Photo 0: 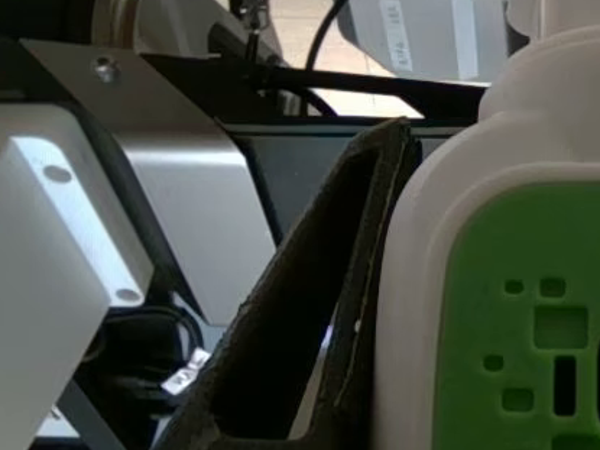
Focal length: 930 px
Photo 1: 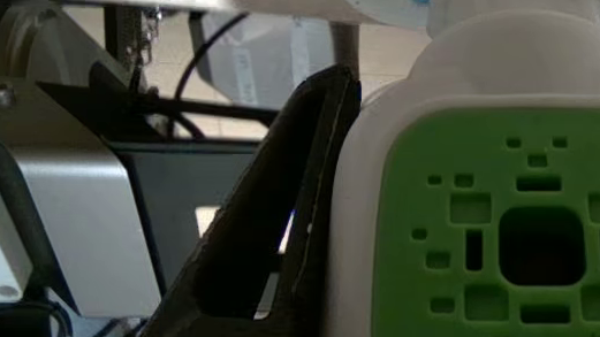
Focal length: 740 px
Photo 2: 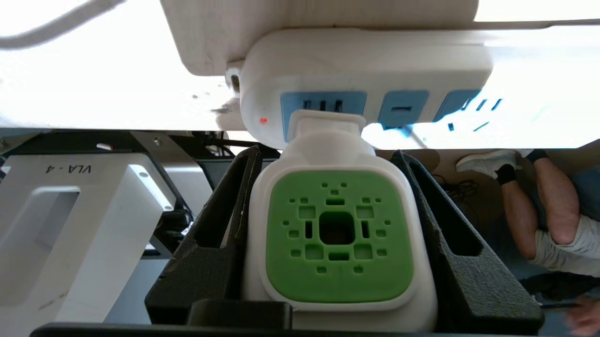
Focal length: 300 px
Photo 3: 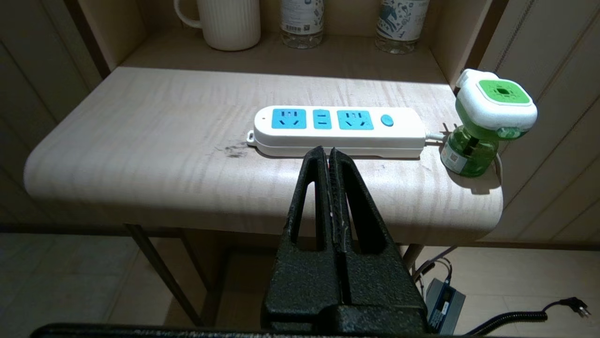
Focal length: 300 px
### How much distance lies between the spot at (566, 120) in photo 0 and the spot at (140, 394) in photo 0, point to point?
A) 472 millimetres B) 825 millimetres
A

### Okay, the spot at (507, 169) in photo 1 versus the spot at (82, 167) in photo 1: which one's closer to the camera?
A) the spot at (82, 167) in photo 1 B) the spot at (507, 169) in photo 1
B

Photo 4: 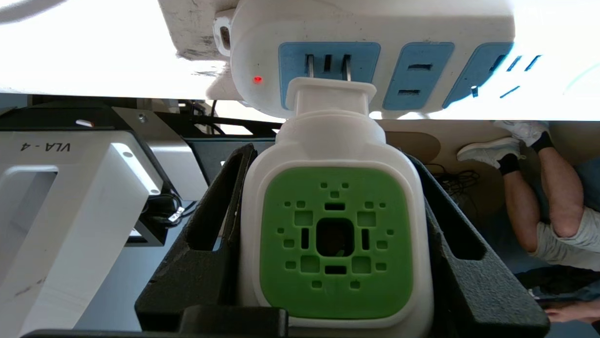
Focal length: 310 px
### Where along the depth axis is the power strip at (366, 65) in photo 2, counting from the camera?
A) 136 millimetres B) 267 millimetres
A

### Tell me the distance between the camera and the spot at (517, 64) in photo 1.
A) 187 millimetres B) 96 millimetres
B

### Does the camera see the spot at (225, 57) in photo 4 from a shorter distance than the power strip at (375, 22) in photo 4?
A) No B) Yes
A

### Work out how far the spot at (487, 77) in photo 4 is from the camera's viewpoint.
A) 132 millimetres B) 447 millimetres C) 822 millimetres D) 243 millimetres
A

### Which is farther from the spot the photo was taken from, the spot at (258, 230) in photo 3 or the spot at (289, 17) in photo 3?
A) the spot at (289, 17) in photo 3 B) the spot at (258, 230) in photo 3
A

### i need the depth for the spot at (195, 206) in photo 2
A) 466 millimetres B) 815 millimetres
A

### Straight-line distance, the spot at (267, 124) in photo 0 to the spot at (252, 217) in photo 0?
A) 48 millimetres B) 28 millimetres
A

